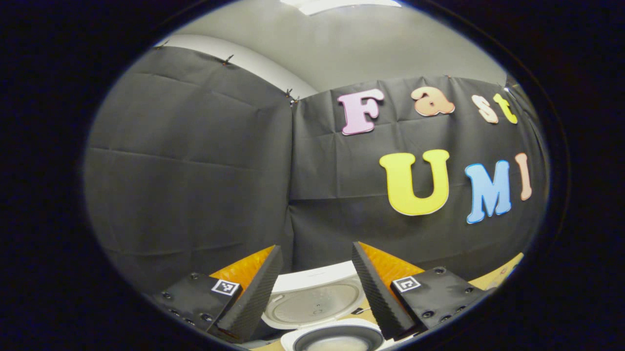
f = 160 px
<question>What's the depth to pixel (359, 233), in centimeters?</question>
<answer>71.0 centimeters</answer>
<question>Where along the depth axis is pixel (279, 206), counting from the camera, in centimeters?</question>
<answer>91.5 centimeters</answer>
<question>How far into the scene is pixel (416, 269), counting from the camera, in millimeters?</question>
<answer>76 millimeters</answer>
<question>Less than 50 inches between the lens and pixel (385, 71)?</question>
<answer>nope</answer>
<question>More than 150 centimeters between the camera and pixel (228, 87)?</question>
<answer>nope</answer>
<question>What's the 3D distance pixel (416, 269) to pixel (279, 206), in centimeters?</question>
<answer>89.3 centimeters</answer>
